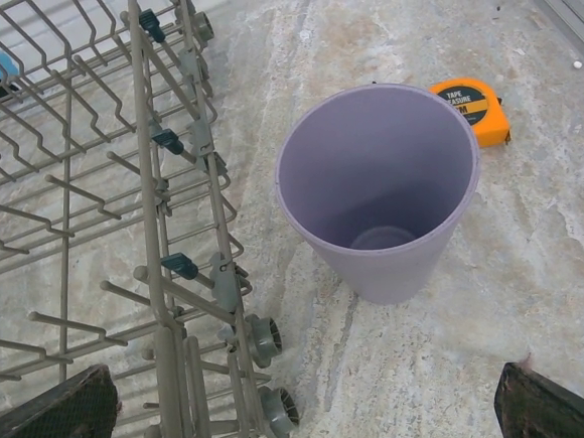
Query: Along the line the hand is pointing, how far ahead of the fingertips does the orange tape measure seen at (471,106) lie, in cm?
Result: Approximately 23.9 centimetres.
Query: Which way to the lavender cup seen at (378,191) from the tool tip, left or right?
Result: Pretty sure it's right.
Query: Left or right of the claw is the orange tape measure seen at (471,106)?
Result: I'm going with right.
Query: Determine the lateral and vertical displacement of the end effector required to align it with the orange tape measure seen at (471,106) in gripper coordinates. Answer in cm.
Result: It's 12.5 centimetres to the right and 3.6 centimetres up.
